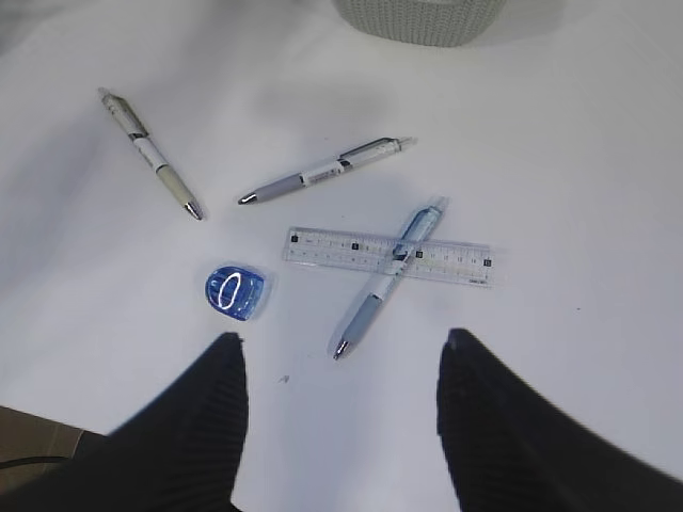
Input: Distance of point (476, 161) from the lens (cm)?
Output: 41.8 cm
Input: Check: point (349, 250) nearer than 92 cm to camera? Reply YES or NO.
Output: YES
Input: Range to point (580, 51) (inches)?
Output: 16.9 in
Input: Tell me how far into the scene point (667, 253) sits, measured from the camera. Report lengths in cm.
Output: 39.1 cm
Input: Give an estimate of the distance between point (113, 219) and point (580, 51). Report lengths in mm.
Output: 405 mm
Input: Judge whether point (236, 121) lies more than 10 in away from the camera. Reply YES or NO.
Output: YES
